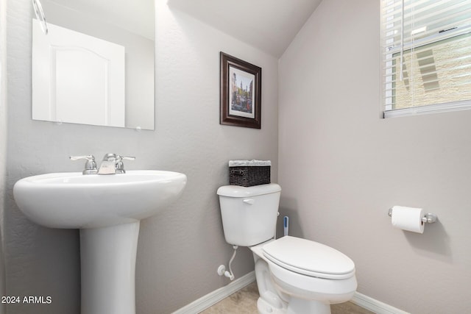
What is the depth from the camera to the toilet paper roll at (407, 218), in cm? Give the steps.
Edges: (391, 222), (424, 222)
True size across the view ≈ 17.9 cm
Apparent size = 424 - 391 = 33 px
Focal length ≈ 230 px
Depth = focal length · true size / apparent size = 230 · 17.9 / 33 = 124.8 cm
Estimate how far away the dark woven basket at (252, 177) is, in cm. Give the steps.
Edges: (228, 176), (270, 176)
True size across the view ≈ 28.3 cm
Apparent size = 270 - 228 = 42 px
Depth = focal length · true size / apparent size = 230 · 28.3 / 42 = 155.0 cm
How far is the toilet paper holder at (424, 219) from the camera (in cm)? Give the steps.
Edges: (387, 212), (437, 219)
True size across the view ≈ 27.3 cm
Apparent size = √((437 - 387)² + (219 - 212)²) = 50 px
Depth = focal length · true size / apparent size = 230 · 27.3 / 50 = 125.6 cm
